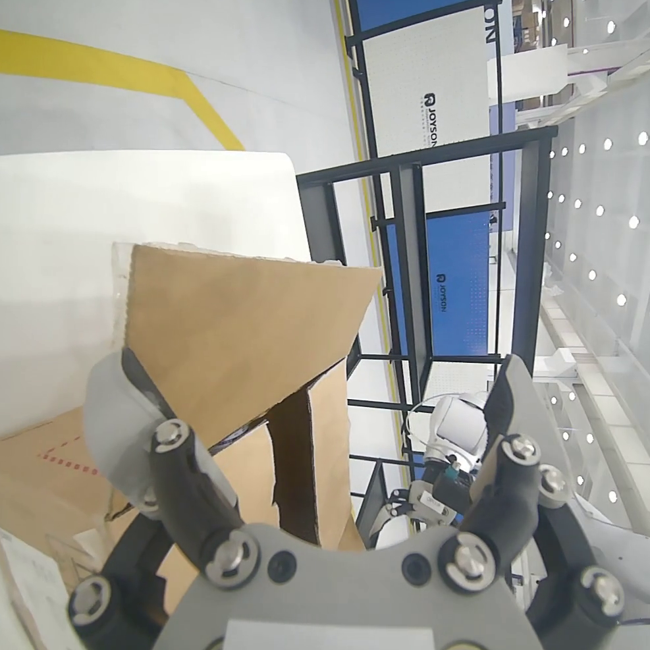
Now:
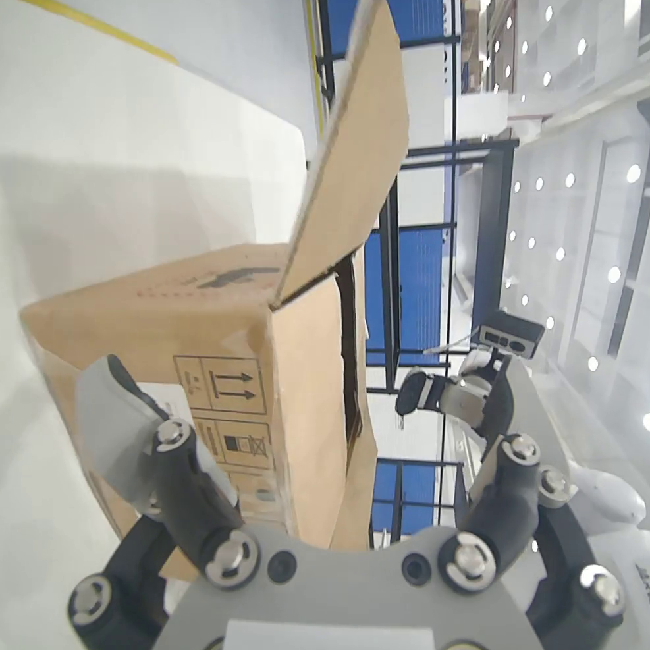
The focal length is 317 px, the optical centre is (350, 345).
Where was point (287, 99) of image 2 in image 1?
[312, 89]
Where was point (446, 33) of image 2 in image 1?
out of view
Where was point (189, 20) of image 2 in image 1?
[197, 28]
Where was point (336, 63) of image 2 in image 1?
[365, 42]
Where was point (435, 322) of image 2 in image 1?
[483, 310]
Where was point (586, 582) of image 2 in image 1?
on the gripper
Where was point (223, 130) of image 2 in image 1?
[169, 200]
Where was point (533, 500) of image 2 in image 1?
on the gripper
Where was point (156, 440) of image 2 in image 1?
on the gripper
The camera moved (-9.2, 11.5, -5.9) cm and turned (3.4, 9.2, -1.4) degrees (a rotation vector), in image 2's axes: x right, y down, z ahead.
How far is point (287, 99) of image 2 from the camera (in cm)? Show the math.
Same point in image 1: (312, 89)
Lens distortion: too large to triangulate
Estimated depth ≈ 195.4 cm
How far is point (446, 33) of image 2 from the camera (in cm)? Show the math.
Same point in image 1: out of view, so can't triangulate
Estimated depth ≈ 221.5 cm
